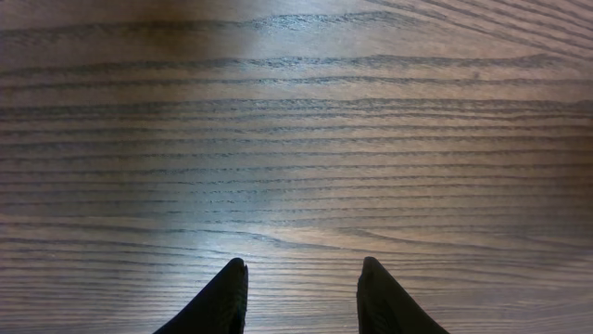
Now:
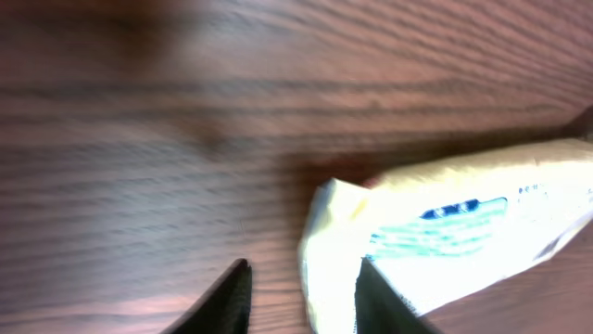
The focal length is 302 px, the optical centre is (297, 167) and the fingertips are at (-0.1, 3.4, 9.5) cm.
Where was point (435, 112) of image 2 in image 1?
[525, 83]
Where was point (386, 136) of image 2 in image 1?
[484, 103]
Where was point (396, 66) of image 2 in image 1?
[493, 45]
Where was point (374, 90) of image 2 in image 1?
[477, 64]
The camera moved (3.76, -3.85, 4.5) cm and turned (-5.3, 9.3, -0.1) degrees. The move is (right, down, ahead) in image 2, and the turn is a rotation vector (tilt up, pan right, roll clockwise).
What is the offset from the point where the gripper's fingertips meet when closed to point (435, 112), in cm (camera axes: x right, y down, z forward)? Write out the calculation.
In image 1: (525, 83)
Lens distortion: small
Without the rotation = (525, 83) rotated by (5.3, -9.3, 0.1) degrees = (461, 62)
Shift in y = 62 - 112 = -50 px
Pixels from centre = 62 - 167 = -105 px
Depth = (focal length · move down - pixels from centre · move ahead) / shift = (302 · (-3.85) - (-105) · 4.5) / (-50) = (-1162.7 - (-472.5)) / (-50) = -690.2 / (-50) = 13.8 cm
Right of the camera = (x - centre x) · depth / focal length = (435 - 297) · 13.8 / 302 = 6.3 cm
Down from the camera = (y - centre y) · depth / focal length = (112 - 167) · 13.8 / 302 = -2.5 cm
Offset = (right, down, depth) - fingertips = (6.3, -2.5, 13.8) - (-0.1, 3.4, 9.5) = (6.4, -5.9, 4.3) cm
Between the fingers? no
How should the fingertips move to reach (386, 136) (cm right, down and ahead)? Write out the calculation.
In image 1: (484, 103)
Lens distortion: small
Without the rotation = (484, 103) rotated by (5.3, -9.3, 0.1) degrees = (425, 80)
Shift in y = 80 - 136 = -56 px
Pixels from centre = 80 - 167 = -87 px
Depth = (focal length · move down - pixels from centre · move ahead) / shift = (302 · (-3.85) - (-87) · 4.5) / (-56) = (-1162.7 - (-391.5)) / (-56) = -771.2 / (-56) = 13.8 cm
Right of the camera = (x - centre x) · depth / focal length = (386 - 297) · 13.8 / 302 = 4.1 cm
Down from the camera = (y - centre y) · depth / focal length = (136 - 167) · 13.8 / 302 = -1.4 cm
Offset = (right, down, depth) - fingertips = (4.1, -1.4, 13.8) - (-0.1, 3.4, 9.5) = (4.2, -4.8, 4.3) cm
Between the fingers? no
